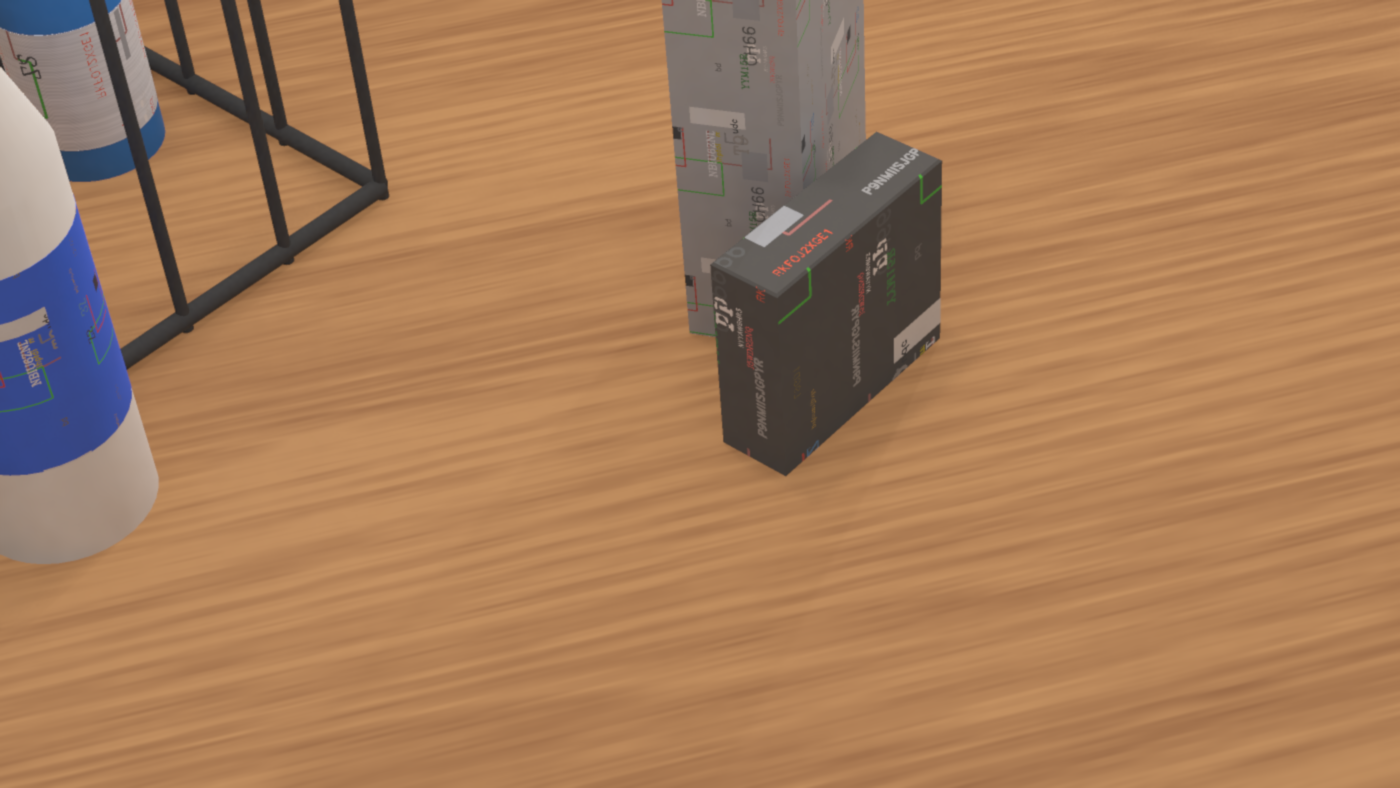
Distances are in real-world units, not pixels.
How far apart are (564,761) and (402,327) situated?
0.206 metres

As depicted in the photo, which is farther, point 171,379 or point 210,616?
point 171,379

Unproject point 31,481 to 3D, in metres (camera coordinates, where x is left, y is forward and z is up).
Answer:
(0.207, 0.735, -0.027)

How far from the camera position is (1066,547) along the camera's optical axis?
73.9 centimetres

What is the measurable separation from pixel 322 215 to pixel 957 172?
23.4cm

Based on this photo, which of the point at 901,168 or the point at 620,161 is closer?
the point at 901,168

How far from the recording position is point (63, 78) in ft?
2.872

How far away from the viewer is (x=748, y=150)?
0.759 meters

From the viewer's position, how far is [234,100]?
92.7 cm

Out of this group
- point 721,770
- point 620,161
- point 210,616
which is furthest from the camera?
point 620,161

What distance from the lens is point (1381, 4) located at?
0.943 m

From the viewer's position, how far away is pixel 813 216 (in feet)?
2.435

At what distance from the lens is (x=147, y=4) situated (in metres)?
0.996

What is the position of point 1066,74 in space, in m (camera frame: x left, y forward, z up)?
(-0.142, 0.921, 0.124)

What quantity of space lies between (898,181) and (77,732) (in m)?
0.303

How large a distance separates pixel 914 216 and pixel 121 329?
0.288 m

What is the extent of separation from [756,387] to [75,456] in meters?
0.213

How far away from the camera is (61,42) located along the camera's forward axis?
0.865m

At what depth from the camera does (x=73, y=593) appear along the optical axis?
750 millimetres

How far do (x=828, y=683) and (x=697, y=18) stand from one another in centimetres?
20.6

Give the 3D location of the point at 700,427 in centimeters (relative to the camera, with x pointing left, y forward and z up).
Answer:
(0.0, 78.8, -1.1)

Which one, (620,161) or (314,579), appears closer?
(314,579)

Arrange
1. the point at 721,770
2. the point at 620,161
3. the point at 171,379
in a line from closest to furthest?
the point at 721,770 → the point at 171,379 → the point at 620,161
